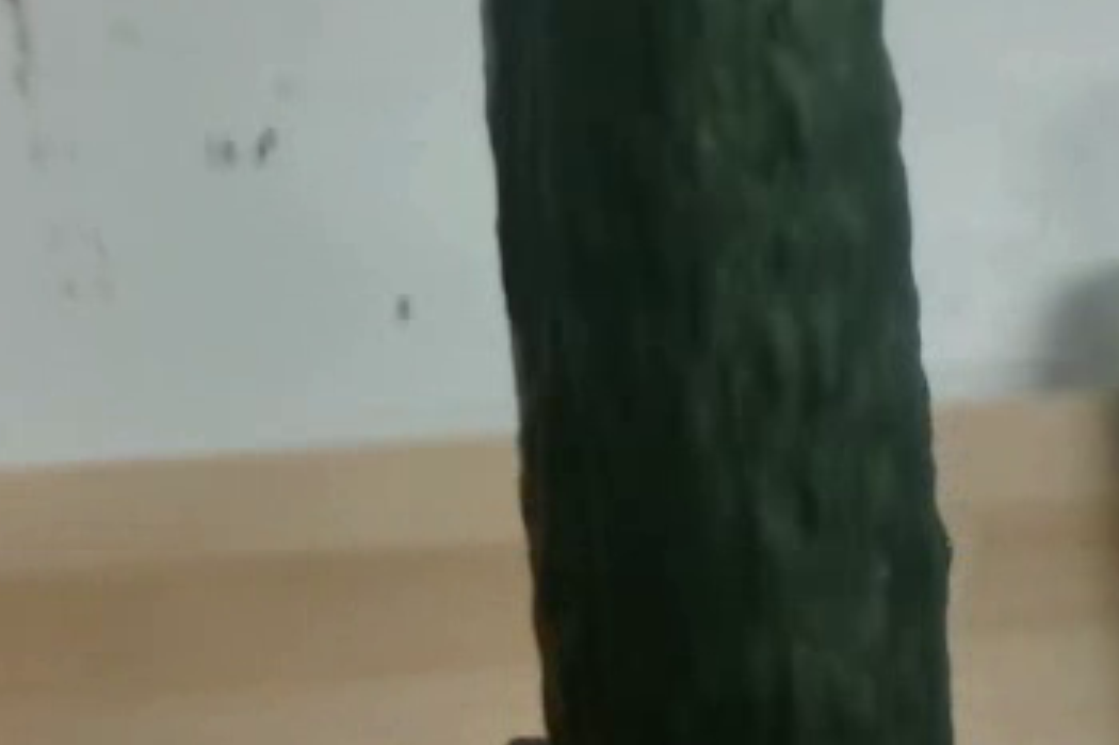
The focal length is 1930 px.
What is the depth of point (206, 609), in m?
0.34
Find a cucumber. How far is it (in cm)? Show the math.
Position in the image: (740, 554)
Edges: (523, 452), (927, 417)
Apparent size = √((927 - 523)² + (452 - 417)²) = 406 px
Actual size ≈ 2.9 cm
Distance from the camera = focal length × actual size / apparent size = 1930 × 2.9 / 406 = 13.8 cm
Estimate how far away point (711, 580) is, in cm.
13.1
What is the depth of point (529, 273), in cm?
13.9
